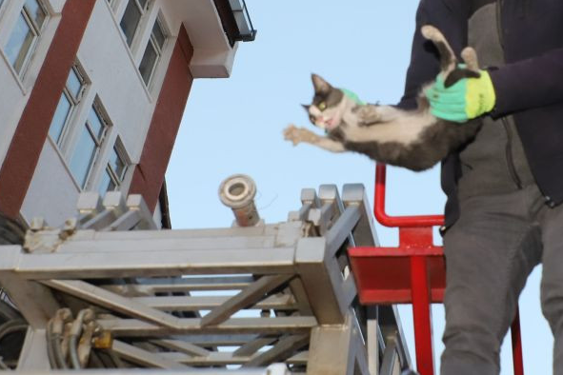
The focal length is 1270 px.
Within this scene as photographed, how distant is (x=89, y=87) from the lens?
2195 cm

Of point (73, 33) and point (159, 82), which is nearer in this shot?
point (73, 33)

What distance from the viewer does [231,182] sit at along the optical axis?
5900 millimetres

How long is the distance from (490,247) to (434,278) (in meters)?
1.32

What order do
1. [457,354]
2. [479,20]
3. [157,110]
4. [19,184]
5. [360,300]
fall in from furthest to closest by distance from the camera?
[157,110]
[19,184]
[360,300]
[479,20]
[457,354]

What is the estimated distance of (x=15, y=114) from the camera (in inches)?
757

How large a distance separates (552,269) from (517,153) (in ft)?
1.97

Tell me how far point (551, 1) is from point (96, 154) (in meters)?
18.2

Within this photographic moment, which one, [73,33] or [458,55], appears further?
[73,33]

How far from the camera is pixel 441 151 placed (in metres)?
4.80

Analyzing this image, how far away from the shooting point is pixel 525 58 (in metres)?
4.77

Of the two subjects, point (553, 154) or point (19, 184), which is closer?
point (553, 154)

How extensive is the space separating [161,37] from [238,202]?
66.4 ft

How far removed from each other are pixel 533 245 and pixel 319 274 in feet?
3.70

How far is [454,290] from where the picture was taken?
4.51 m

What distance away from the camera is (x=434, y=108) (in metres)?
4.37

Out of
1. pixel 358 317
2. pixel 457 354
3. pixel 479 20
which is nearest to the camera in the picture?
pixel 457 354

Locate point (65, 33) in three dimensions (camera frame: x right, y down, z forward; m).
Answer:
(-3.46, -2.47, 20.66)

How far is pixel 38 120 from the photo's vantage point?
19733 millimetres

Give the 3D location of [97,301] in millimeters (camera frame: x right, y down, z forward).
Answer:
(-822, 509, 5810)

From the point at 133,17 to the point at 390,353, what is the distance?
17.2 meters

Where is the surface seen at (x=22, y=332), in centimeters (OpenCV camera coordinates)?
(-117, 65, 588)

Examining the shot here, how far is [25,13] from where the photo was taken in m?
19.8
